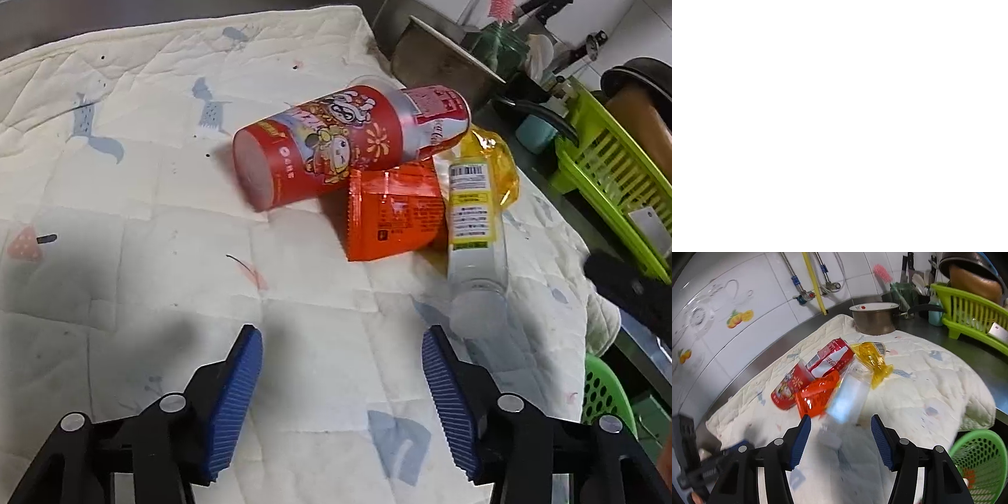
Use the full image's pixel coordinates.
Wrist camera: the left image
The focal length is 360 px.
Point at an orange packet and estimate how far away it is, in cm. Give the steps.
Location: (393, 215)
Edge pixels: (383, 171), (399, 253)
Size in the image = sqrt((399 - 383)**2 + (253 - 171)**2) = 84 px
Actual size ~ 6.0 cm
Depth = focal length * actual size / size in the image = 360 * 6.0 / 84 = 25.7 cm
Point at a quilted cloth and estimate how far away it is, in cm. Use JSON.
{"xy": [66, 192], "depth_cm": 17.7}
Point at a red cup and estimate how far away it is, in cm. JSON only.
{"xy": [317, 150], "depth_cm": 21.7}
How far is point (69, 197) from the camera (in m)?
0.18
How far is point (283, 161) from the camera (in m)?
0.21
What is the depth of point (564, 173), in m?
0.56
